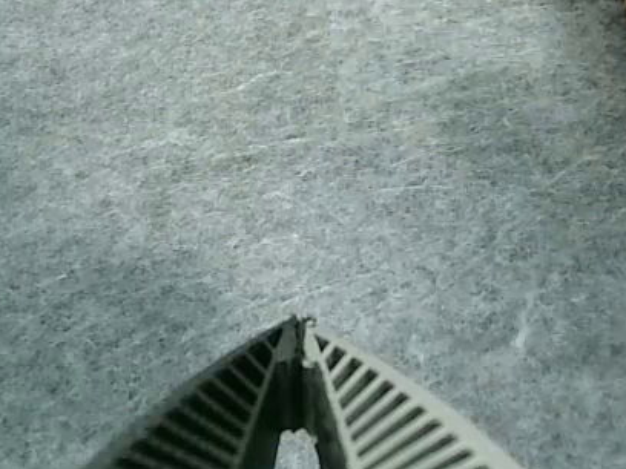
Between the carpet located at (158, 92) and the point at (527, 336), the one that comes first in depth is the point at (527, 336).
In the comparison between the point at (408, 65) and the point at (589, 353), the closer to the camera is the point at (589, 353).
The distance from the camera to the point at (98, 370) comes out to 19 centimeters.
